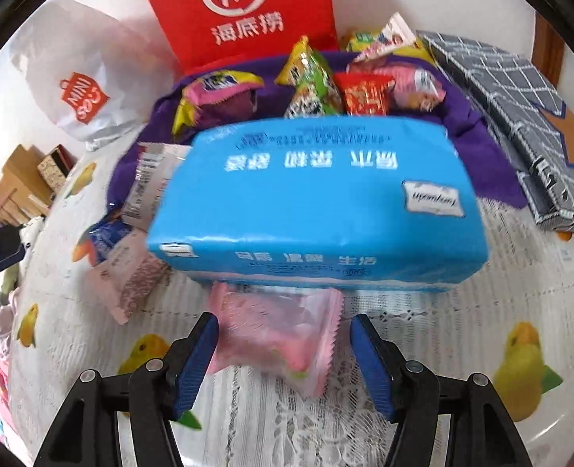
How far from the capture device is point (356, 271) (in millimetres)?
97

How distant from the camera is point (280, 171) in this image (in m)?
0.103

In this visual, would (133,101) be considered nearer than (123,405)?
No

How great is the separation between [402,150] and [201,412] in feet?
0.560

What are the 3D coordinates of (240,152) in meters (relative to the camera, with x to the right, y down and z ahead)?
(-0.023, -0.040, 0.115)

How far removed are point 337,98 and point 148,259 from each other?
0.619ft

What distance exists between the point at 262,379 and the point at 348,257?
80mm

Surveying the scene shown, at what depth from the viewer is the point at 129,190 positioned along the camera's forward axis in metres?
0.189

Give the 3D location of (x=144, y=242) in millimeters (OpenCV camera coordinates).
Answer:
(-104, 5, 156)

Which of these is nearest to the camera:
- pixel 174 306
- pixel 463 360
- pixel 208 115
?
pixel 463 360

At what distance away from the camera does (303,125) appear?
11.8 cm

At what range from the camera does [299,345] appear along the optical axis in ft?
0.307

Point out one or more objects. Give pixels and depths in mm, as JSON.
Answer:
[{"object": "pink snack packet", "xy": [279, 333], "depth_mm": 98}, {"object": "blue tissue pack", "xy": [319, 199], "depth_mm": 93}]

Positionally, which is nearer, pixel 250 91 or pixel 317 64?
pixel 317 64

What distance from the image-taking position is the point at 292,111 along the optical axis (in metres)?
0.183

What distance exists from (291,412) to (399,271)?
0.087 metres

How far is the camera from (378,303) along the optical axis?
12.3cm

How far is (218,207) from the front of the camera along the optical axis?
0.102 meters
